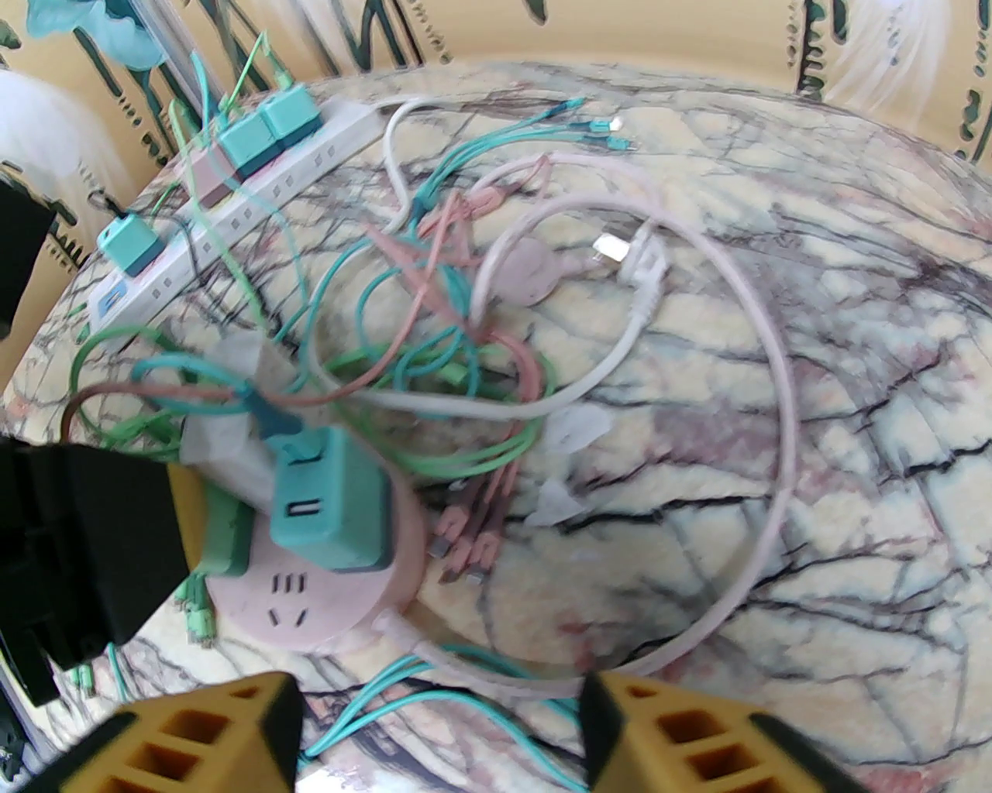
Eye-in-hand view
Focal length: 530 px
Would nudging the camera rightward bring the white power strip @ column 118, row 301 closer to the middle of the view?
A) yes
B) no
B
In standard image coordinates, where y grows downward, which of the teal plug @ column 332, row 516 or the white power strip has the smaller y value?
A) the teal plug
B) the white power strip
B
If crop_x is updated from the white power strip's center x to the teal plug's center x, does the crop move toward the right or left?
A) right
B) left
A
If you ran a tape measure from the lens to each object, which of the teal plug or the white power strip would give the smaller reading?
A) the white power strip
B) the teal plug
B
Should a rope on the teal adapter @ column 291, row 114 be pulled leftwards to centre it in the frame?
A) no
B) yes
A
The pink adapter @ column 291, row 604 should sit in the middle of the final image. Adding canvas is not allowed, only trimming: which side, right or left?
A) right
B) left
A
